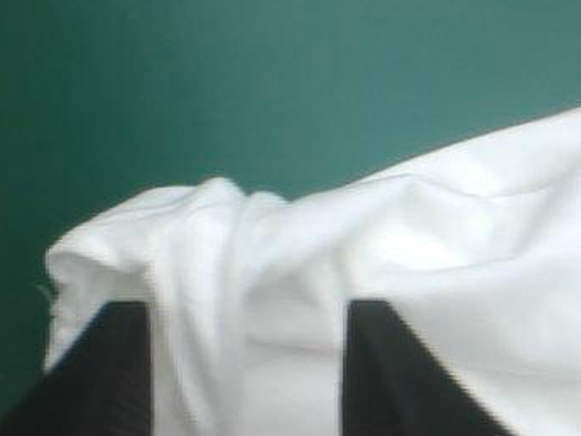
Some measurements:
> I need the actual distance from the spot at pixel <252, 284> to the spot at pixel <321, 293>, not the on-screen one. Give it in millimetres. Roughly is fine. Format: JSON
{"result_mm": 19}
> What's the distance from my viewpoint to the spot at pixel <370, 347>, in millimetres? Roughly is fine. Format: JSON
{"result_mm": 103}
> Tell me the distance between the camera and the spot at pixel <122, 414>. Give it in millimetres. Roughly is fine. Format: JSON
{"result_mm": 96}
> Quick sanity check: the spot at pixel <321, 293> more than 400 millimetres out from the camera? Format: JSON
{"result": false}
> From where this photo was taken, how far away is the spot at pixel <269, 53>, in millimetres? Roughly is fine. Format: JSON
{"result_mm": 255}
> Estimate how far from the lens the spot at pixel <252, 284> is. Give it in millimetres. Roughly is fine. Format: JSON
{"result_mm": 228}
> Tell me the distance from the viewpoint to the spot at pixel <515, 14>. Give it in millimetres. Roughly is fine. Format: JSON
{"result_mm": 253}
